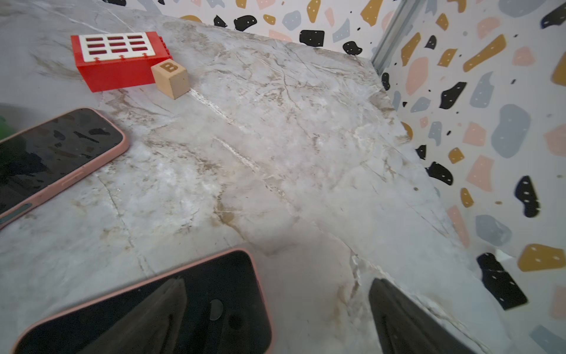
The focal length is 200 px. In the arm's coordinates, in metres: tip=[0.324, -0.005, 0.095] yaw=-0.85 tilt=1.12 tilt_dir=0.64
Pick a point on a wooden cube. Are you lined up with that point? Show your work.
Wooden cube: at (169, 78)
Spot straight below the gripper: (262, 306)
Offset right in the image ≈ -0.131 m
Offset up in the image ≈ 0.213 m
Image right, in the arm's axes = (cos(yaw), sin(yaw)) = (cos(-0.85), sin(-0.85)) = (0.660, -0.751)
Image up, in the arm's axes = (-sin(yaw), cos(yaw)) = (0.751, 0.660)
Move = offset right * image right + offset up * image up = -0.131 * (0.660, -0.751) + 0.213 * (0.751, 0.660) = (0.074, 0.239) m
Target = tip + move = (0.324, -0.005) + (0.074, 0.239) = (0.398, 0.234) m
Length of the move = sqrt(0.074^2 + 0.239^2) = 0.250 m
Lined up (within 0.02 m)? 0.250 >= 0.02, so no
